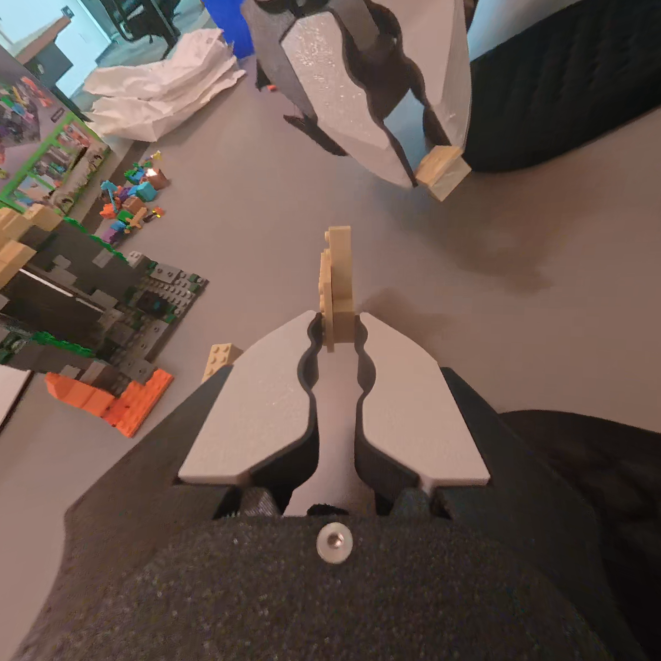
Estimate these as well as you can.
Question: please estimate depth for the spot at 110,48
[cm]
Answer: From the viewpoint of this photo, the spot at 110,48 is 471.7 cm away.

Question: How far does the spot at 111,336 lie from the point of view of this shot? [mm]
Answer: The range from the camera to the spot at 111,336 is 262 mm.

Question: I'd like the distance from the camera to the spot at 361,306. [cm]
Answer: The spot at 361,306 is at a depth of 19.7 cm.

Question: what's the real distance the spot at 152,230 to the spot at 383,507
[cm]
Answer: The 3D distance between the spot at 152,230 and the spot at 383,507 comes to 35.4 cm.

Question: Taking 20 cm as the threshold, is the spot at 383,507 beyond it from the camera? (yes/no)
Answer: No

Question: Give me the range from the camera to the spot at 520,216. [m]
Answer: In camera coordinates, the spot at 520,216 has a depth of 0.186 m.

